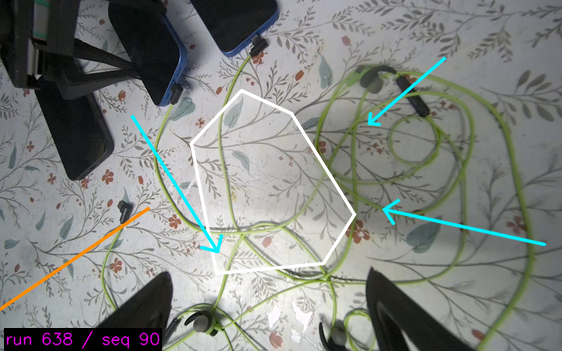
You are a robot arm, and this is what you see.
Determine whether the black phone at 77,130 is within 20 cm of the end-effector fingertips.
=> No
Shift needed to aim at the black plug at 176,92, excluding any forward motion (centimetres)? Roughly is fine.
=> 10 to the left, 7 up
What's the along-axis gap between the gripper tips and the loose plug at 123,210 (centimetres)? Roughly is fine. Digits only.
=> 11
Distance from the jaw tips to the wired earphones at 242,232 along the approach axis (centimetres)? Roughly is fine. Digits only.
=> 8
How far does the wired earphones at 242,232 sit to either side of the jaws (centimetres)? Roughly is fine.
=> 3 to the left
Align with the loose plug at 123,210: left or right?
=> left
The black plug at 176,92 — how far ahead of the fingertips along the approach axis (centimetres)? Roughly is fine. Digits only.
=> 15
